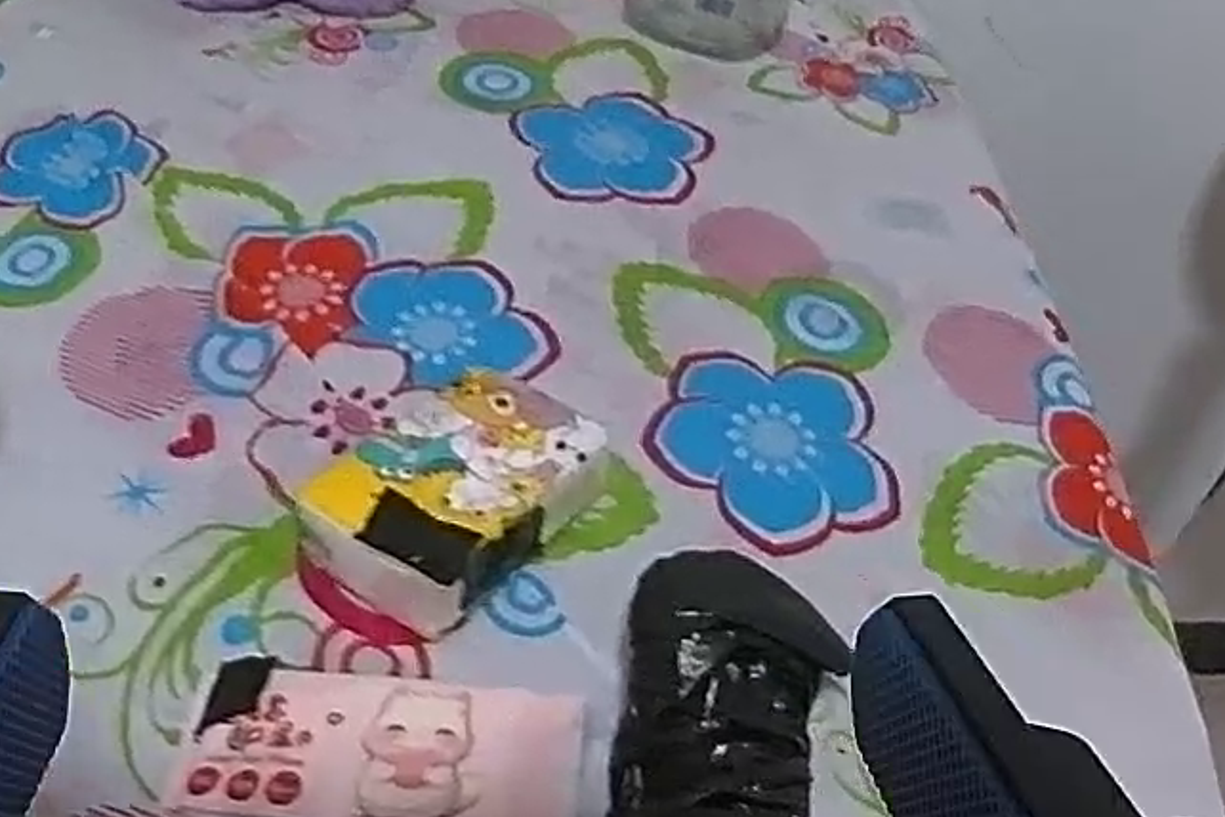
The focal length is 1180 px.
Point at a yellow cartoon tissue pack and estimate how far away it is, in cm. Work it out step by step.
Position in the image: (481, 468)
Endpoints: (384, 416), (519, 561)
Size in the image = sqrt((519 - 384)^2 + (561 - 416)^2) = 198 px
Real size ≈ 5.5 cm
Distance from the camera = focal length * real size / size in the image = 1180 * 5.5 / 198 = 32.8 cm
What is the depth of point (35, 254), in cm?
40.9
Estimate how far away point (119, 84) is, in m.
0.509
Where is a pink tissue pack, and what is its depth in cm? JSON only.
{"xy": [323, 753], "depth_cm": 24.8}
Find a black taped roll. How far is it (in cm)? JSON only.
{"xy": [726, 648], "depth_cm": 25.0}
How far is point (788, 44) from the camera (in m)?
0.577
